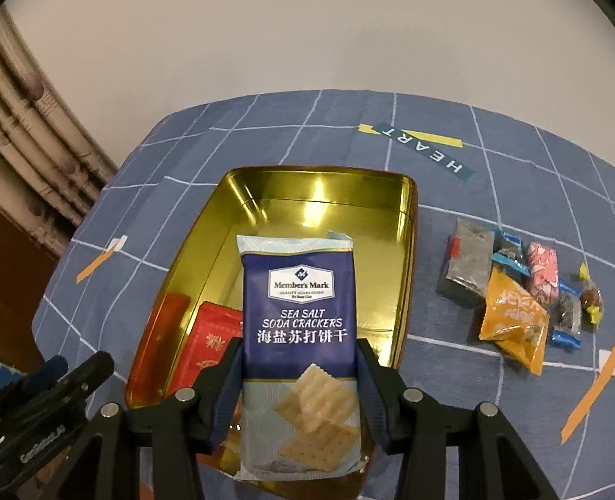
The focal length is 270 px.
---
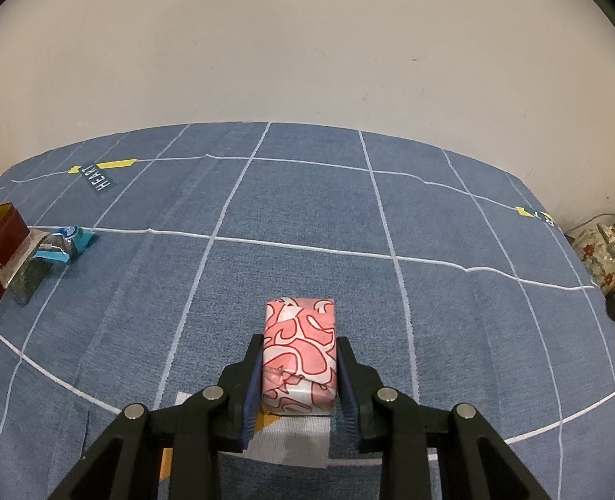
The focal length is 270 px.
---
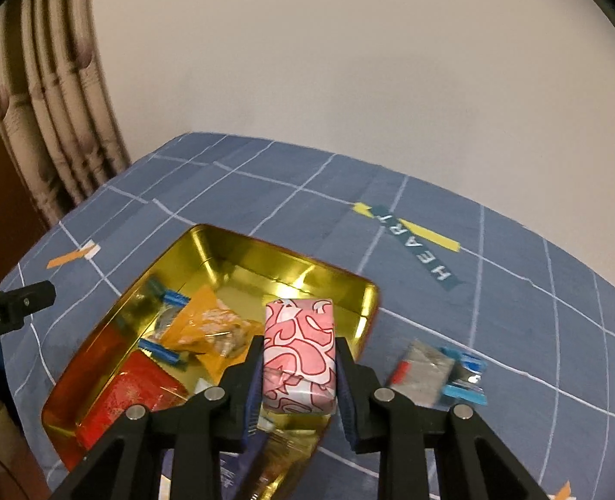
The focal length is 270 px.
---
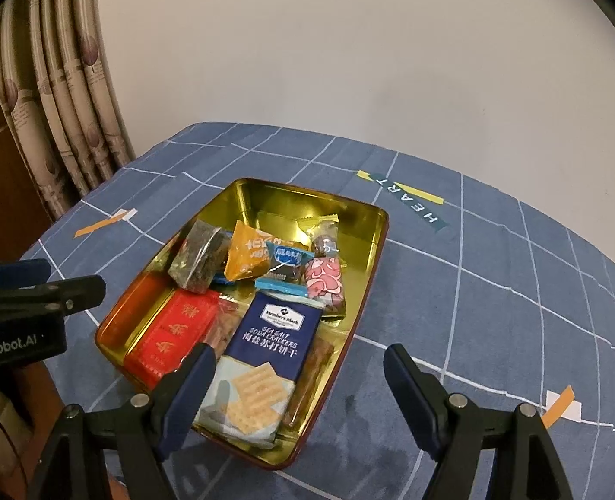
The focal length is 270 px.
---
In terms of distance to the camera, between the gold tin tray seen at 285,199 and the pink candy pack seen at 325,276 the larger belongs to the gold tin tray.
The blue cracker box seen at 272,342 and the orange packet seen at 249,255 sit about 96mm from each other.
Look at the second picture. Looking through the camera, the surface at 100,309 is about 126mm away.
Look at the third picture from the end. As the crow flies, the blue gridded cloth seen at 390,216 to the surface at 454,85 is 259mm.
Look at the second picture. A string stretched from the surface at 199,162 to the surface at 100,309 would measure 185mm.
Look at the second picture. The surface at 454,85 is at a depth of 277mm.
